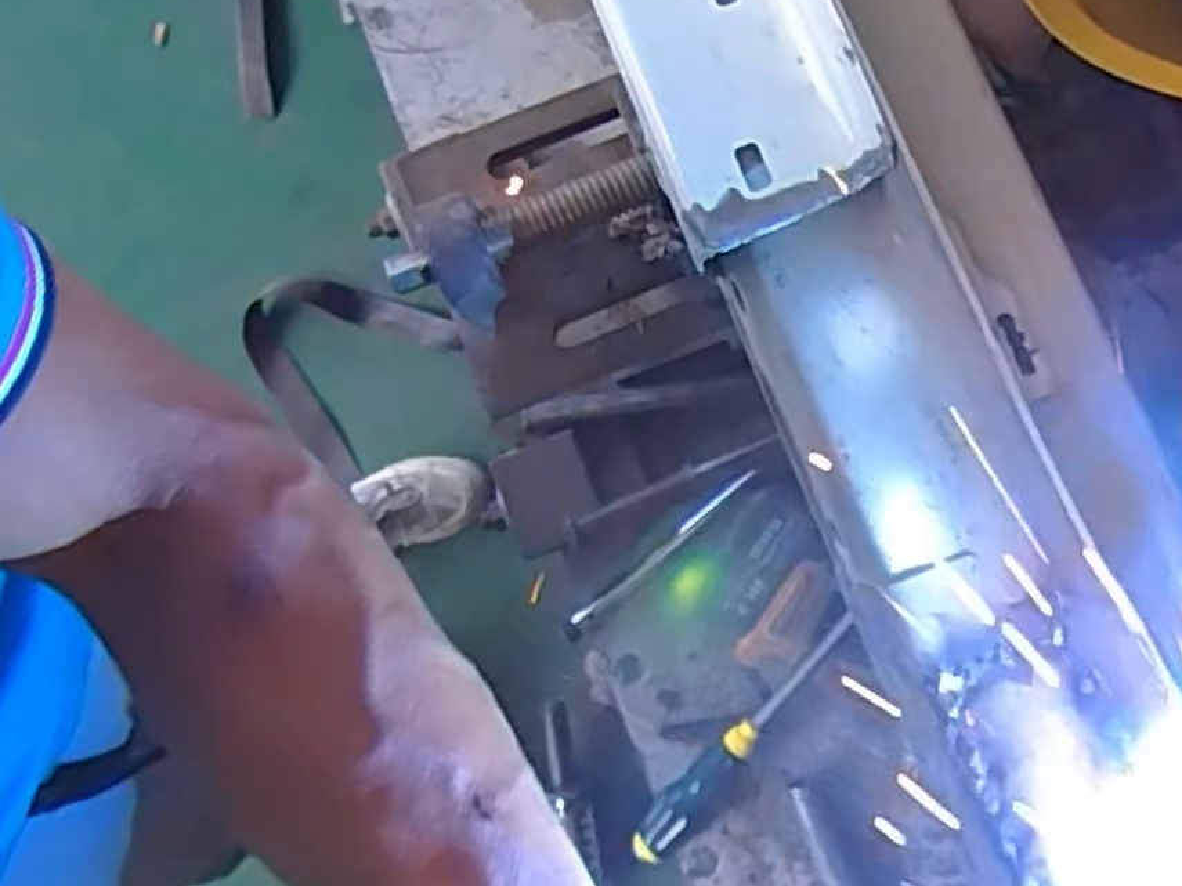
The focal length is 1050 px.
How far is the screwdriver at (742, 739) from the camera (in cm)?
76.0
